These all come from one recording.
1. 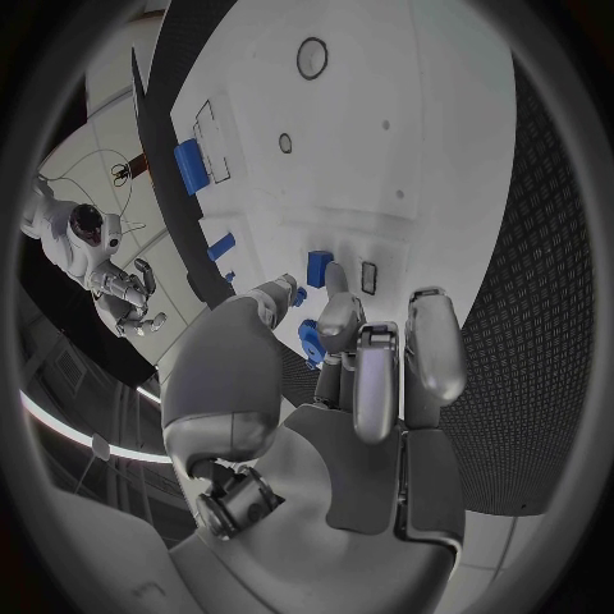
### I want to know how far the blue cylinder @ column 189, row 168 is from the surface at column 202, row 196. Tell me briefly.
approx 7.7 cm

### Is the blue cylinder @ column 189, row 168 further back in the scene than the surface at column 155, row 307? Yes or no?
no

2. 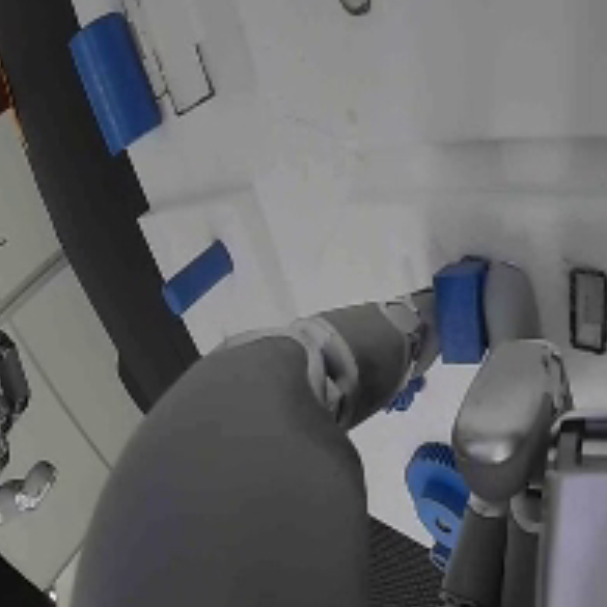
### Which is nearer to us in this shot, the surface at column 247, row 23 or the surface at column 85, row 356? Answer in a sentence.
The nearer one is the surface at column 247, row 23.

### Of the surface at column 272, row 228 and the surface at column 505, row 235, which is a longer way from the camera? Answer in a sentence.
I'd go with the surface at column 272, row 228.

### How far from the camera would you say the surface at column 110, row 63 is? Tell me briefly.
Looks like 21.7 cm.

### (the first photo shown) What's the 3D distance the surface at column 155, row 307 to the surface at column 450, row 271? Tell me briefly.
About 197.8 cm apart.

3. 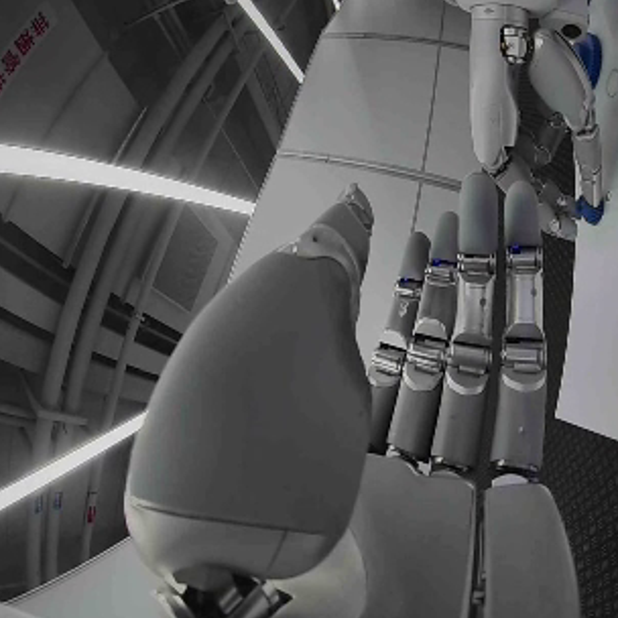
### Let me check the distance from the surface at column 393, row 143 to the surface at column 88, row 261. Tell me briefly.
Straight line: 192.6 cm.

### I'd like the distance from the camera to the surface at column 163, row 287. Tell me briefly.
Around 264.1 cm.

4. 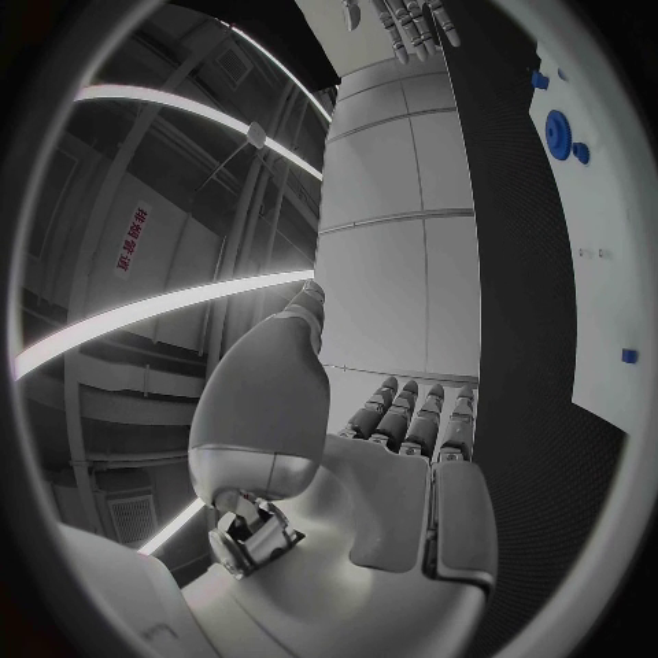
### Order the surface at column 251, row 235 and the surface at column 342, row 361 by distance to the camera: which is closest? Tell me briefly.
the surface at column 342, row 361

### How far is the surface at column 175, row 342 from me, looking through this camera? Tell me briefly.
Depth: 150.1 cm.

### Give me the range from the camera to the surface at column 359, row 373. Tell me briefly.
110.3 cm.

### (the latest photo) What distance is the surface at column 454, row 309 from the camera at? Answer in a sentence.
That's 86.8 cm.

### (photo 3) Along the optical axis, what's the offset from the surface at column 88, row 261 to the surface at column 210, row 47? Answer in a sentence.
Depth difference is 37.4 cm.

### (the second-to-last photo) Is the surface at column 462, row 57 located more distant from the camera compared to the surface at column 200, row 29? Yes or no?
no

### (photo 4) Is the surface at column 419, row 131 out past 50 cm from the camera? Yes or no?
yes

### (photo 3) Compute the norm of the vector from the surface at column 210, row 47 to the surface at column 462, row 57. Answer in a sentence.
It comes to 196.5 cm.

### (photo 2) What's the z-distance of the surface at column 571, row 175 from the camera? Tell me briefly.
9.5 cm, roughly.

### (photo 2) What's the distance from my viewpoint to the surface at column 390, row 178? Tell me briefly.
Estimated at 14.4 cm.

